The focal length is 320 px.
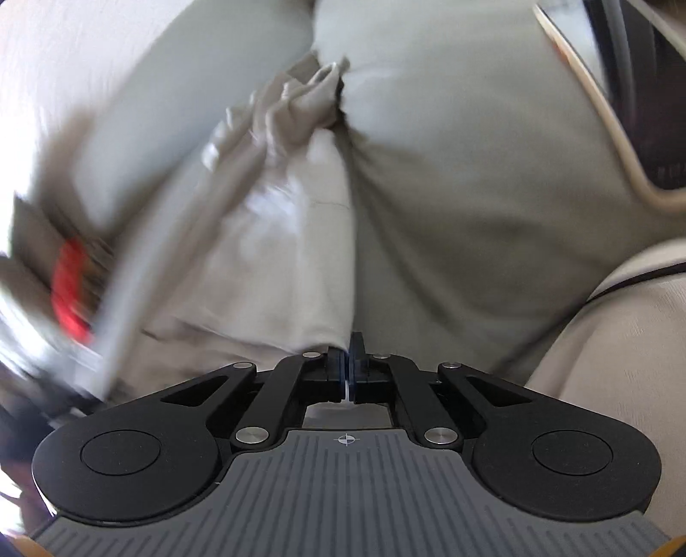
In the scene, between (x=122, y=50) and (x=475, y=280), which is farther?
(x=122, y=50)

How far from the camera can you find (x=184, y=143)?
0.53m

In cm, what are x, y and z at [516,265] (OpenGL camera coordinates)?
(9.0, 0.8, -15.9)

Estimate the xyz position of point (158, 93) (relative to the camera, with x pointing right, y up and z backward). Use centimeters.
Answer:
(-37.4, 36.0, -46.3)

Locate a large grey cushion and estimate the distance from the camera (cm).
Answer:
(463,179), 18.1 cm

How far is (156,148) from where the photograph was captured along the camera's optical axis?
0.53m

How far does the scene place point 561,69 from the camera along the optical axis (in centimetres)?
13.0

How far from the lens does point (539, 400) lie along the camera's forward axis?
6.5 cm

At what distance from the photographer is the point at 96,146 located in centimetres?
52.4

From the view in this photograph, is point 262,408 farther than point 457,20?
No

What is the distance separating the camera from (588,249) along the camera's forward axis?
129 millimetres

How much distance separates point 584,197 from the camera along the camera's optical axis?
12.7 centimetres

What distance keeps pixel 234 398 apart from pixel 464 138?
18.9cm

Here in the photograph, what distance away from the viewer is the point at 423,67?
215 millimetres

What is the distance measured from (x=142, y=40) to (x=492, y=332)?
79.9 cm

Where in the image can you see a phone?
[621,98]

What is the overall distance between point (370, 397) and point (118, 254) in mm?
870

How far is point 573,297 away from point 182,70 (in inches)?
25.83

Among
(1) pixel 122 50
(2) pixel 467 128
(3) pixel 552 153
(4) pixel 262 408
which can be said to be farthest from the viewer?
(1) pixel 122 50
